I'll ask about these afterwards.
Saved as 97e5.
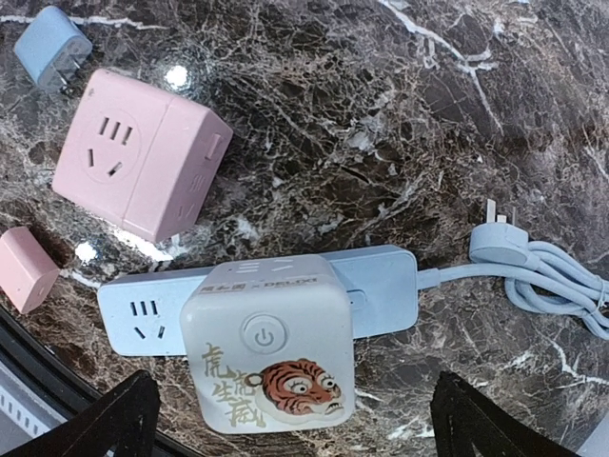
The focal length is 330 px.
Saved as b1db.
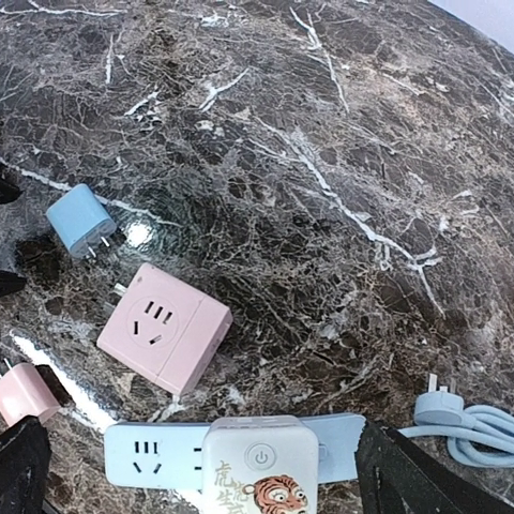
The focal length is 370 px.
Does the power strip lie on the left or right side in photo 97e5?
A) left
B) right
A

